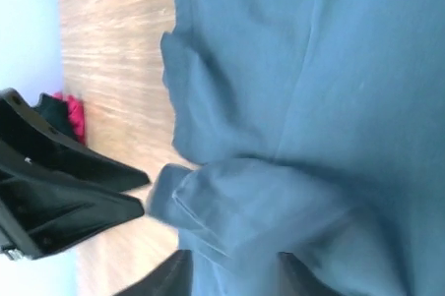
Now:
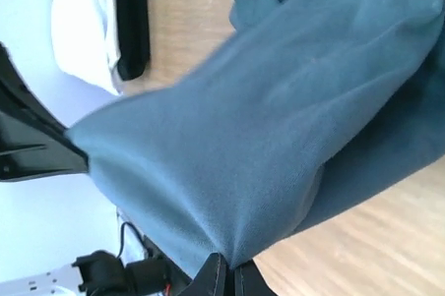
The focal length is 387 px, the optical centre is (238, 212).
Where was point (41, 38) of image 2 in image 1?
out of view
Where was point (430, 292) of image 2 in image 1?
out of view
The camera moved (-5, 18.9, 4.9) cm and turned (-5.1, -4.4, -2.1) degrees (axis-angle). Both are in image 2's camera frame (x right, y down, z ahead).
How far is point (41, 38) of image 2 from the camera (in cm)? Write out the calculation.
In image 1: out of view, so can't triangulate
Estimated depth ≈ 70.3 cm
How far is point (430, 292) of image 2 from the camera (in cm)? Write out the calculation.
In image 1: out of view, so can't triangulate
Estimated depth ≈ 25.3 cm
